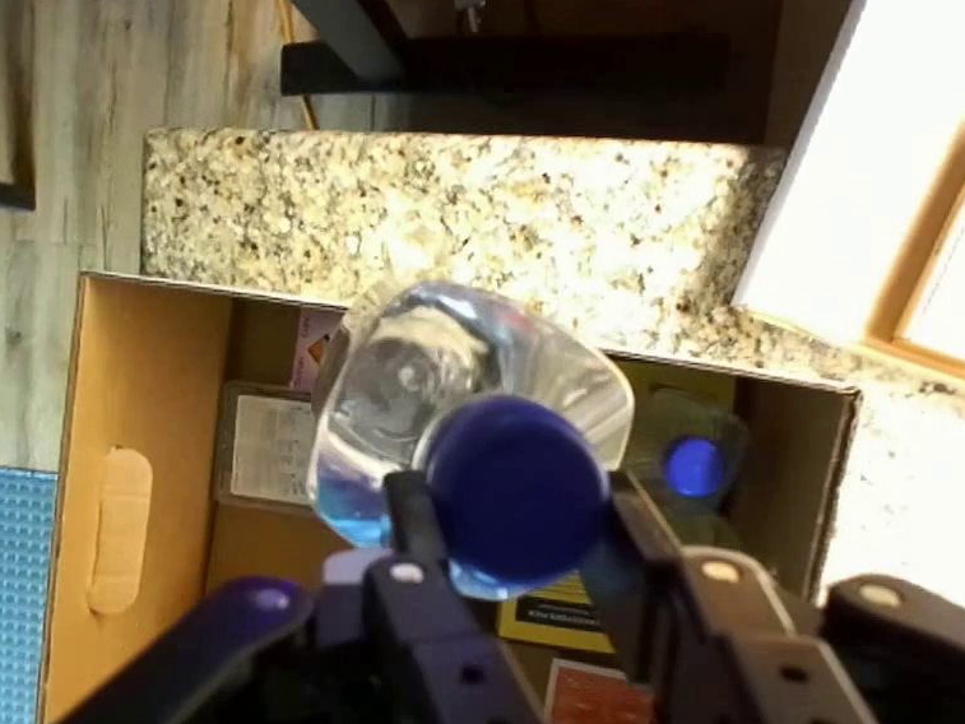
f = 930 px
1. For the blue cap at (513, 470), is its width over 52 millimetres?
nope
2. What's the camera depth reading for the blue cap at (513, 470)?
about 155 millimetres
